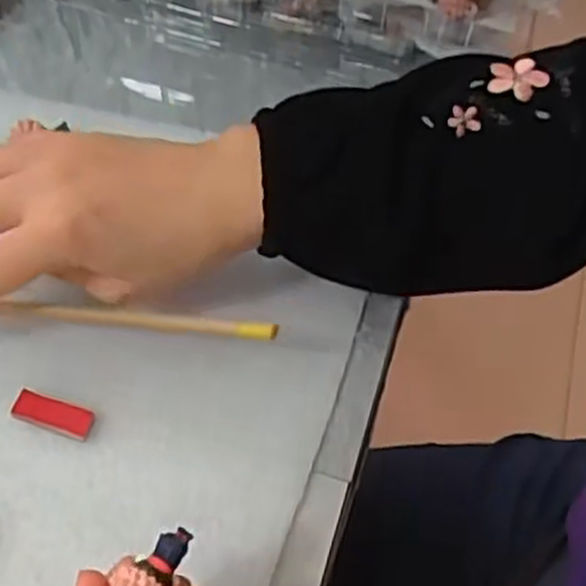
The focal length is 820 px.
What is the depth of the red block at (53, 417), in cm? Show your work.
Edge pixels: (14, 400), (93, 427)
Real size ≈ 3.5 cm
Size in the image = √((93 − 14)² + (427 − 400)²) = 83 px
Depth = focal length × real size ÷ size in the image = 820 × 3.5 ÷ 83 = 34.6 cm
